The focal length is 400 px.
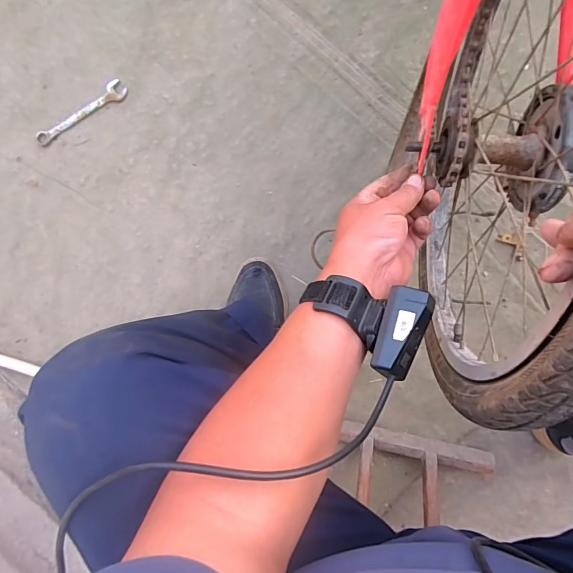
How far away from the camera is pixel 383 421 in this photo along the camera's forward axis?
71.5 cm

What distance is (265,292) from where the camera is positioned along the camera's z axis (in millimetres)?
679

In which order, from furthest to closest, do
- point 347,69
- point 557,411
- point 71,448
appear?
point 347,69, point 71,448, point 557,411

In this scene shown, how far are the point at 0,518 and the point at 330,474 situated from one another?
62.5 cm

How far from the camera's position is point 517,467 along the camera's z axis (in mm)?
689

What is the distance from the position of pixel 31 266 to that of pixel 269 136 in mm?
508

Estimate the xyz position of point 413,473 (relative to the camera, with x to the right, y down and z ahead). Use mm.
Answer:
(231, 339, 722)

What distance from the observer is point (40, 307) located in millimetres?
753

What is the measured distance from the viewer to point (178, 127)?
0.69 meters

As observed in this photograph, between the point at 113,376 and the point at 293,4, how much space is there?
65.8cm

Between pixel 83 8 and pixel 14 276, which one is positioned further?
pixel 14 276

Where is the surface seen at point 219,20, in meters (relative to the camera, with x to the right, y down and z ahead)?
(-0.112, -0.444, 0.665)

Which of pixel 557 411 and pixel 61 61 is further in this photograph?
pixel 61 61

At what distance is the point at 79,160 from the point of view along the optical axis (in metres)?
0.71

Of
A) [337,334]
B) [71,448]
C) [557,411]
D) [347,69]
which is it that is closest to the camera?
[557,411]

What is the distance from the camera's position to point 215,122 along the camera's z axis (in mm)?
686

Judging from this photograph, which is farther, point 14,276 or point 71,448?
point 14,276

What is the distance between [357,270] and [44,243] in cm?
65.8

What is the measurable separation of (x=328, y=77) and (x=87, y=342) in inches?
22.39

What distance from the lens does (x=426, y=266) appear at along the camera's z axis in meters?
0.55

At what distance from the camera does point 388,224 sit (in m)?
0.34

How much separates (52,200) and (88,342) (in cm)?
53.7

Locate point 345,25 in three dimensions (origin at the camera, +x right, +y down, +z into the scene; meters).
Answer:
(0.095, -0.423, 0.645)
